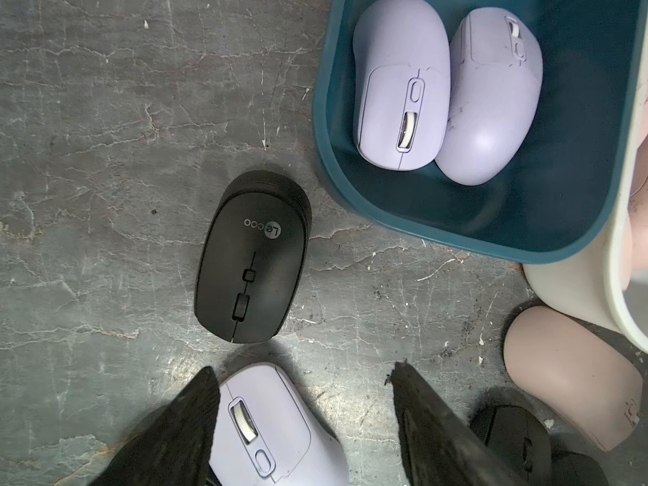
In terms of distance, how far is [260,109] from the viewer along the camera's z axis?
177 millimetres

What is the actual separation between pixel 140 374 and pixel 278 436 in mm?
93

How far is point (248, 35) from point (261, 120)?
0.054 meters

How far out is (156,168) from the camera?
0.165 metres

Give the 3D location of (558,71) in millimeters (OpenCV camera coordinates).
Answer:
(154, -106, 186)

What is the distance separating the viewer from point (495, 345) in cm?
21.6

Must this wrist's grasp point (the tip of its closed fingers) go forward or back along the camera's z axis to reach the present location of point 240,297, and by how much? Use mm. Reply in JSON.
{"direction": "forward", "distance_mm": 57}

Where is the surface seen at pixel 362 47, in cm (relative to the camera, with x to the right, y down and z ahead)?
(2.4, -11.7, 17.0)

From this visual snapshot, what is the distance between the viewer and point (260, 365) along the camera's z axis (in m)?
0.162

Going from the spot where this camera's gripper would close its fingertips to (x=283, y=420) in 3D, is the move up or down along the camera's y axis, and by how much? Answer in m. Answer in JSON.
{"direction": "down", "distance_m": 0.045}

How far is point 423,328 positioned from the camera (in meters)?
0.203

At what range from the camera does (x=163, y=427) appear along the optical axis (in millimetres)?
68

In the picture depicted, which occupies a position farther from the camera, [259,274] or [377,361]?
[377,361]

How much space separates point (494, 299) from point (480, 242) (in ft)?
0.341

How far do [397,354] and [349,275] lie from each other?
0.210 ft

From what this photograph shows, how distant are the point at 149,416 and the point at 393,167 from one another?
0.213 metres

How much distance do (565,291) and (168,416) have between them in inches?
8.92

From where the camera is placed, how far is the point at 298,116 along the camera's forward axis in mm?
183

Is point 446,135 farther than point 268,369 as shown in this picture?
Yes

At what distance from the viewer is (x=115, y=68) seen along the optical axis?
0.521 ft

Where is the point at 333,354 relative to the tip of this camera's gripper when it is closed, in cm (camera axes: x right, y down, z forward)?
(1.2, 2.4, 9.3)

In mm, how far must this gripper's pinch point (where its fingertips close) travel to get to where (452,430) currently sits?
47

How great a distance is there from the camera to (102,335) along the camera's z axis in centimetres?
16.0

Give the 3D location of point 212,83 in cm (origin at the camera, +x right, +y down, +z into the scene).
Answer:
(-7.4, -9.8, 17.1)
